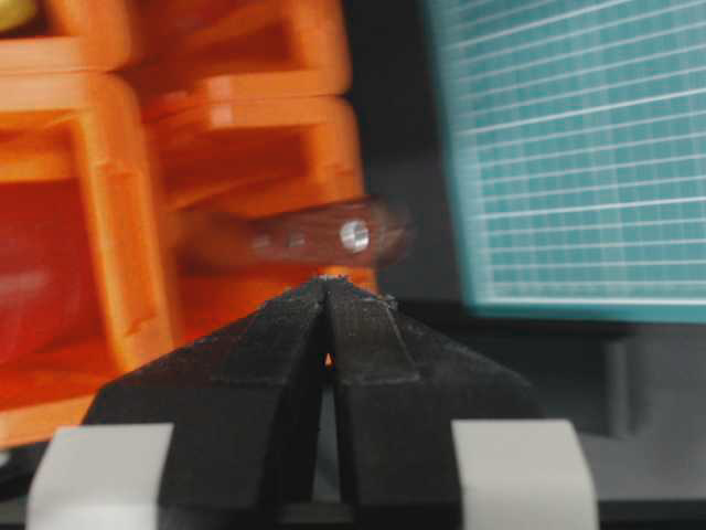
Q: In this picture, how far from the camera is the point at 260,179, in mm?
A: about 348 millimeters
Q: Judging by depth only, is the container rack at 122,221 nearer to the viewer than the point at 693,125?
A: yes
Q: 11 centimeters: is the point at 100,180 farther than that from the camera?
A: yes
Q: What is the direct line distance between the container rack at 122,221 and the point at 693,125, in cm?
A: about 26.6 centimeters
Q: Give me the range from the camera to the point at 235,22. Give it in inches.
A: about 13.7 inches
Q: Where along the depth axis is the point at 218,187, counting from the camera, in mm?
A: about 370 millimeters
